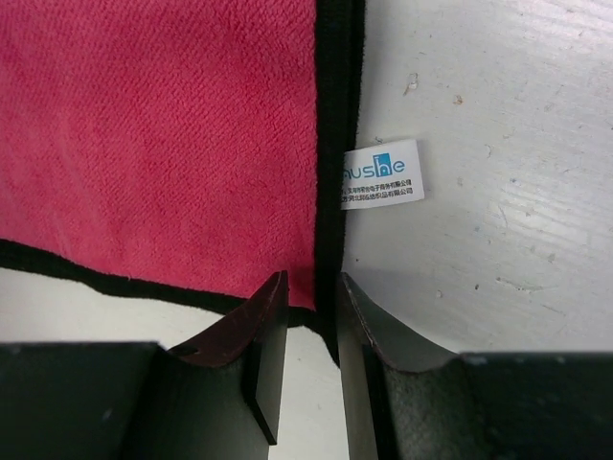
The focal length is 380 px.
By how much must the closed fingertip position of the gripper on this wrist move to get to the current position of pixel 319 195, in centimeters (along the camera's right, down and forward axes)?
(0.3, -3.3, -0.9)

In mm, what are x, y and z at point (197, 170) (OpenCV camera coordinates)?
(-46, -26, 148)

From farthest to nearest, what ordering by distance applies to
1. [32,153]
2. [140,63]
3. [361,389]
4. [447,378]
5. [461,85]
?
1. [32,153]
2. [140,63]
3. [461,85]
4. [361,389]
5. [447,378]

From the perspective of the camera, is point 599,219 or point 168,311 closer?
point 599,219

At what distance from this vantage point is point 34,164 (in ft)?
0.565

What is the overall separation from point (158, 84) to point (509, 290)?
5.86 inches

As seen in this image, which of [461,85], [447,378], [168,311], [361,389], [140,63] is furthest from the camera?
[168,311]

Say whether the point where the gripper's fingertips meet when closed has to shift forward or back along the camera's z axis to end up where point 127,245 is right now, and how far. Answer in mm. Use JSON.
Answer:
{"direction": "forward", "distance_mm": 28}

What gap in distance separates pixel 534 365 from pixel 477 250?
10.9cm

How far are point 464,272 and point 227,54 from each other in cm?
11.3

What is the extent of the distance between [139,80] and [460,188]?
12.1cm

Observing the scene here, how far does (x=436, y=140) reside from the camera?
0.123m

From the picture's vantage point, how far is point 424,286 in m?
0.148

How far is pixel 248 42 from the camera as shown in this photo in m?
0.120

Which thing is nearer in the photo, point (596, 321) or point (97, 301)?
point (596, 321)

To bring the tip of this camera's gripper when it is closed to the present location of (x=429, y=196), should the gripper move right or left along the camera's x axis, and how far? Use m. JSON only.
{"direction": "right", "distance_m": 0.042}

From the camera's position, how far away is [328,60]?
11.7cm

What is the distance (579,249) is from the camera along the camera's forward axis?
4.89 inches

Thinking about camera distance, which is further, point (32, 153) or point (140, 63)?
point (32, 153)

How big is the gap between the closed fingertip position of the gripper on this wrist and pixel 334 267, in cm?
1.1

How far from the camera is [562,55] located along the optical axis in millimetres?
103

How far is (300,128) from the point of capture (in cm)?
13.0

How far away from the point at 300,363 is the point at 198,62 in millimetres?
141

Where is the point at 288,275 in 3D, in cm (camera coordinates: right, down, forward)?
(-1.1, 1.7, 15.9)

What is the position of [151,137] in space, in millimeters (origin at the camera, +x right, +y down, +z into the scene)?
(-64, -39, 147)

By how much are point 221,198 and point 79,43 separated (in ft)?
0.246

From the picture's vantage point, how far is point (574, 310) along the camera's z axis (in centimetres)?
13.4
